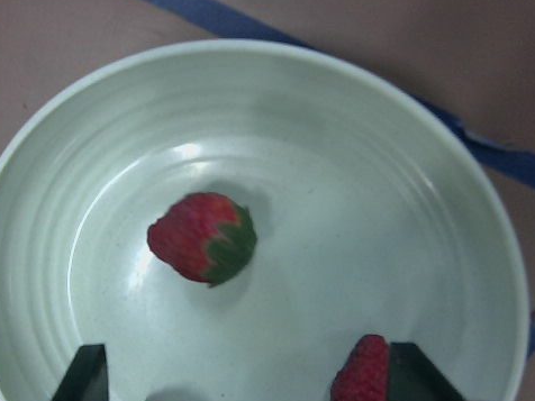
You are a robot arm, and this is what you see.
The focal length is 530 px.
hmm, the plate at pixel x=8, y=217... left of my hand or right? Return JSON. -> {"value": "left"}
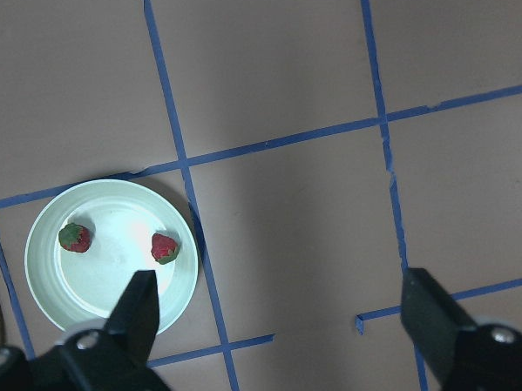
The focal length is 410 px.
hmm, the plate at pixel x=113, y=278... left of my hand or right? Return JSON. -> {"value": "left"}
